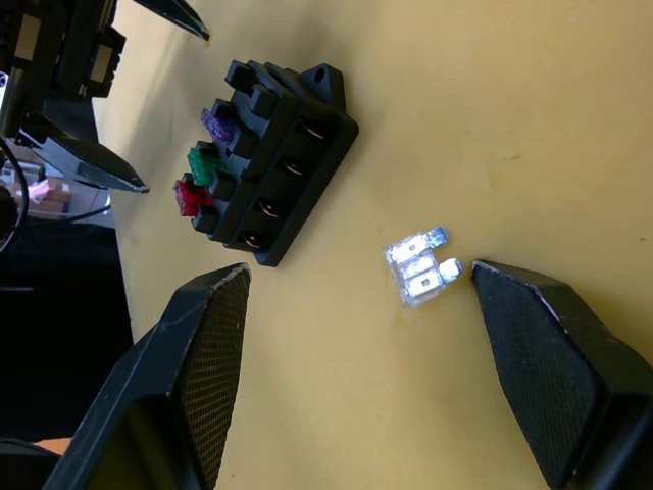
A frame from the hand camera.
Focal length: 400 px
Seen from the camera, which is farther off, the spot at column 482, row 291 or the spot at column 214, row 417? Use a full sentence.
Of the pair the spot at column 482, row 291 and the spot at column 214, row 417, the one farther out is the spot at column 482, row 291.
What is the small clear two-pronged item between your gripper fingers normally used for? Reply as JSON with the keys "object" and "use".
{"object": "blade fuse", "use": "protecting an electrical circuit by breaking it when too much current flows"}
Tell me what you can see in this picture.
Two dark gripper fingers reach over a yellowish tabletop where a clear blade fuse lies near a black fuse holder with purple, green and red fuses in it, and part of another dark gripper is at the upper left.
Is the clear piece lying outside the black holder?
Yes, it is lying on the table away from the holder.
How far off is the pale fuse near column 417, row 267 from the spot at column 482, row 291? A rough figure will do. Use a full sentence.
A straight line from the spot at column 482, row 291 to the pale fuse near column 417, row 267 would be 19 millimetres long.
